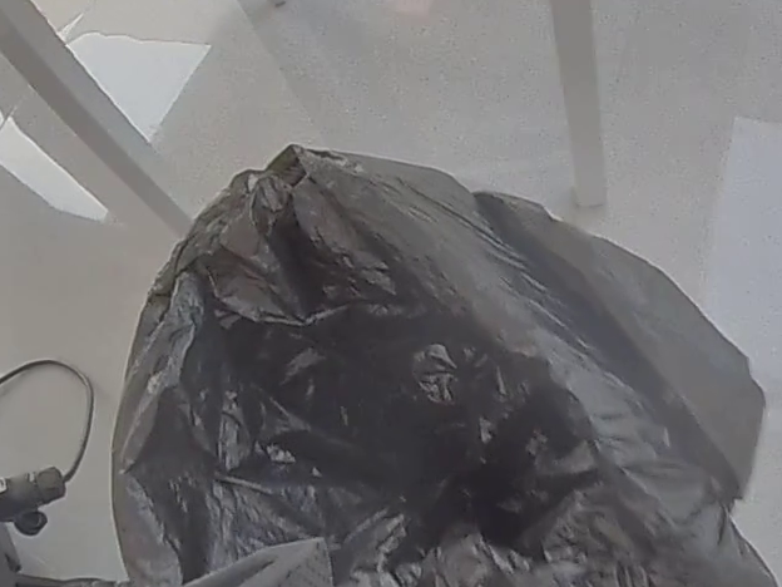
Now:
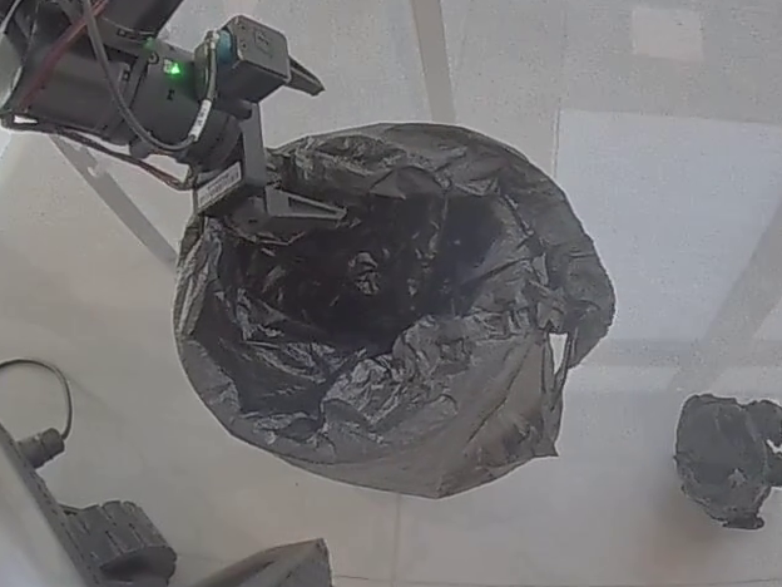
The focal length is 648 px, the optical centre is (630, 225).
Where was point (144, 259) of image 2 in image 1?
hidden
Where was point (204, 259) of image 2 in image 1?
[158, 353]
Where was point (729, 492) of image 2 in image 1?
out of view
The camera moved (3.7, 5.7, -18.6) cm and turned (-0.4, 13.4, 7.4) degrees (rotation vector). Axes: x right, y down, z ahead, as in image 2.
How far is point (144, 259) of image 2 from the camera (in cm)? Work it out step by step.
In image 1: hidden, so can't triangulate
Depth ≈ 60.6 cm
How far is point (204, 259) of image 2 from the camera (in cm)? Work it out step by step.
In image 1: (158, 353)
Lens distortion: too large to triangulate
Depth ≈ 36.1 cm
